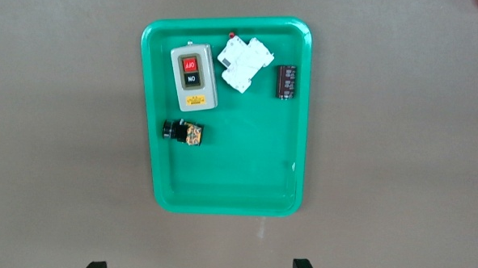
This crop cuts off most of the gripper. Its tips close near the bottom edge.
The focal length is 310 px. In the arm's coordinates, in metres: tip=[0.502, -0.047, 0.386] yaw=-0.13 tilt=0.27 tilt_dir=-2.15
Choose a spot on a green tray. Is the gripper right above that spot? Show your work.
Green tray: at (247, 168)
Spot straight below the gripper: (242, 109)
Offset right in the picture ~ 0.009 m
Offset up in the picture ~ -0.107 m
Picture right, in the arm's axes = (cos(yaw), sin(yaw)) = (cos(-0.13), sin(-0.13)) = (0.992, -0.130)
Picture up, in the arm's axes = (-sin(yaw), cos(yaw)) = (0.130, 0.992)
Move = offset right * picture right + offset up * picture up = 0.009 * (0.992, -0.130) + (-0.107) * (0.130, 0.992) = (-0.005, -0.107) m
Target = tip + move = (0.502, -0.047) + (-0.005, -0.107) = (0.497, -0.154) m
Distance to move = sqrt((-0.005)**2 + (-0.107)**2) = 0.107 m
Lined up (within 0.02 m)? 0.107 >= 0.02, so no
